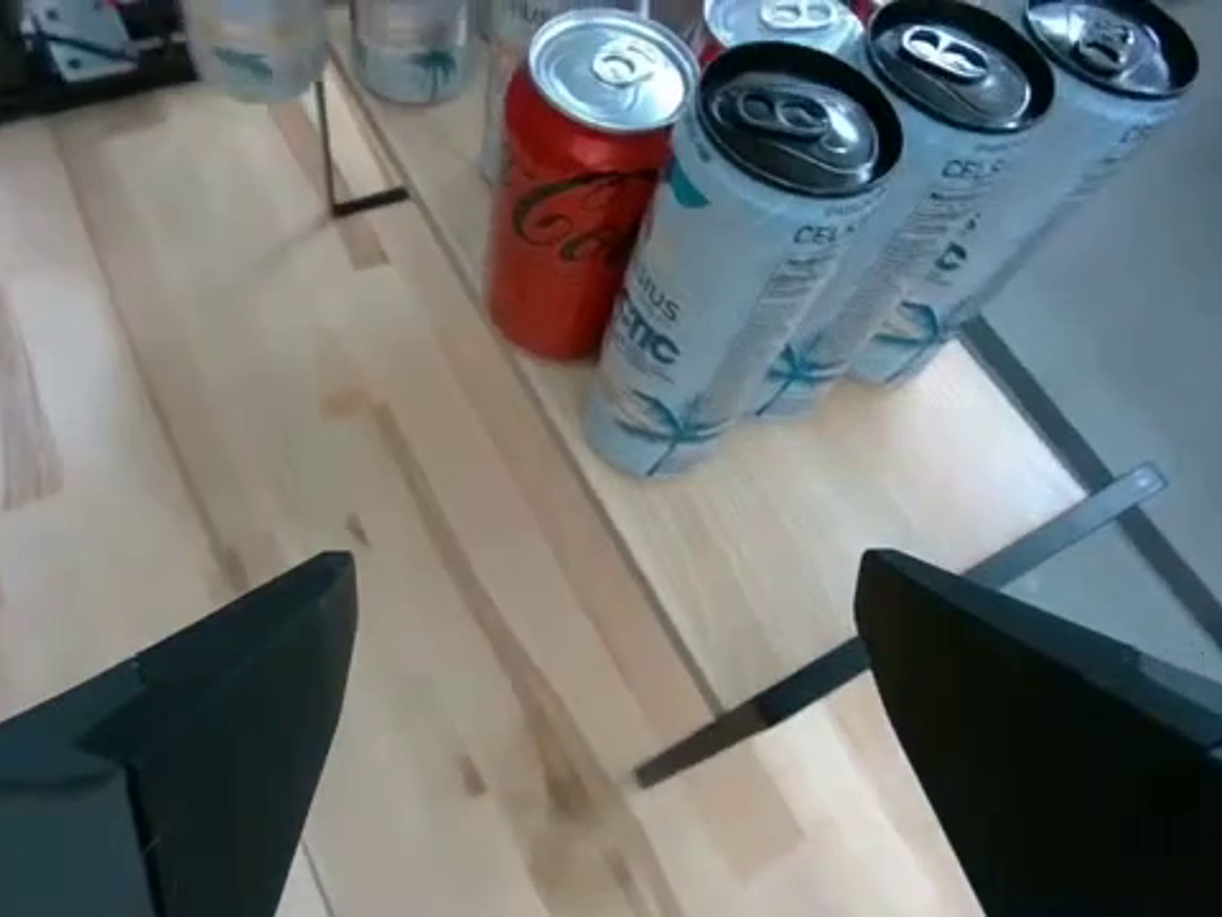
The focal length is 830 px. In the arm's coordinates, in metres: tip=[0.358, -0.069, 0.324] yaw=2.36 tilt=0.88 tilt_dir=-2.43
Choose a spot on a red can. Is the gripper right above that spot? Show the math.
Red can: at (591, 179)
Where the gripper would land: (504, 832)
Error right in the picture ≈ 0.008 m
Error up in the picture ≈ 0.159 m
Picture right, in the arm's axes = (cos(yaw), sin(yaw)) = (cos(2.36), sin(2.36)) = (-0.710, 0.704)
Picture up, in the arm's axes = (-sin(yaw), cos(yaw)) = (-0.704, -0.710)
Move = error right × picture right + error up × picture up = 0.008 × (-0.710, 0.704) + 0.159 × (-0.704, -0.710) = (-0.118, -0.107) m
Goal = tip + move = (0.358, -0.069) + (-0.118, -0.107) = (0.240, -0.176) m
Length of the move = √((-0.118)² + (-0.107)²) = 0.159 m
Lined up (within 0.02 m)? 0.159 ≥ 0.02, so no
